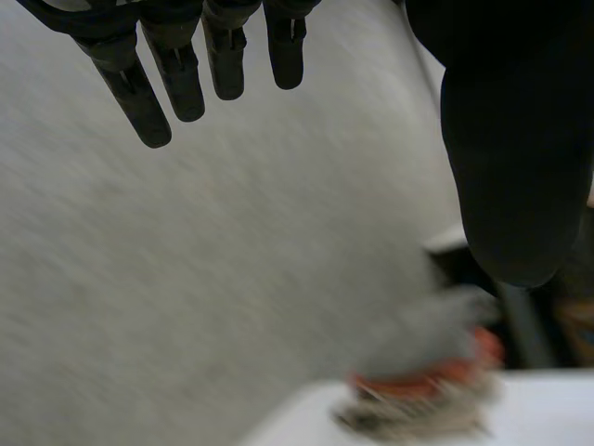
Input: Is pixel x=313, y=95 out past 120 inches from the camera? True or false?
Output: false
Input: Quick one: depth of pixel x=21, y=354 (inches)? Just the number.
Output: 20.7
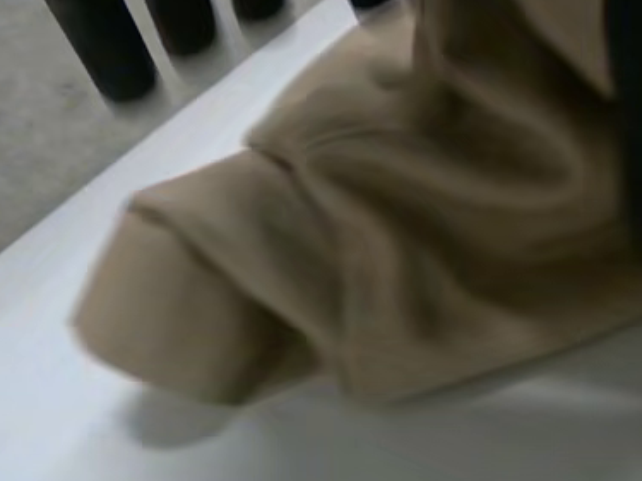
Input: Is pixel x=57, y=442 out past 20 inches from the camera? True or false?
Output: false
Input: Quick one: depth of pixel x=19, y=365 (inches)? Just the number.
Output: 12.6
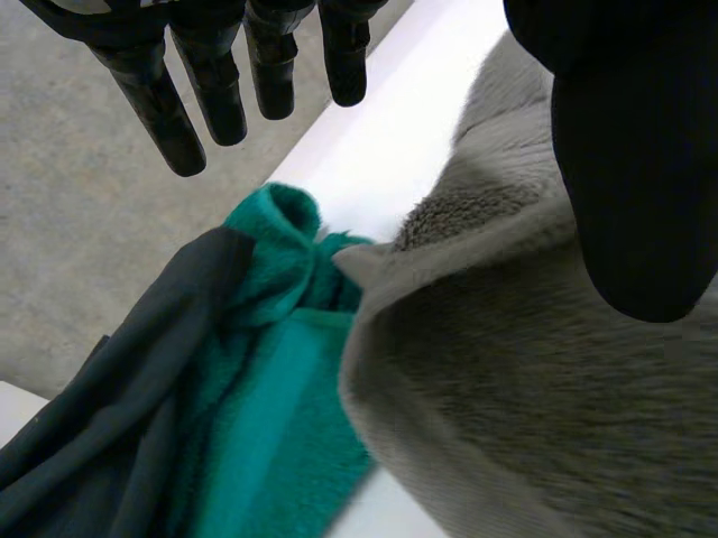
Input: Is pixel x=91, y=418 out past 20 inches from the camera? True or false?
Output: false
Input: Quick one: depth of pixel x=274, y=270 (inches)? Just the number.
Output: 8.9
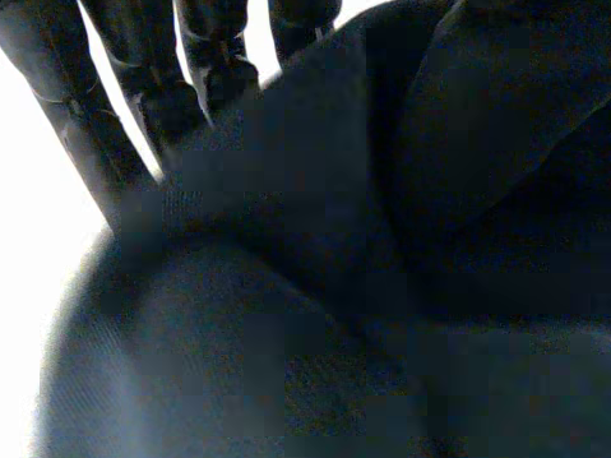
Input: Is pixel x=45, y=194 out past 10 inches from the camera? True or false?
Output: true
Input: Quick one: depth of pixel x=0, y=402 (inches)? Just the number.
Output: 21.2
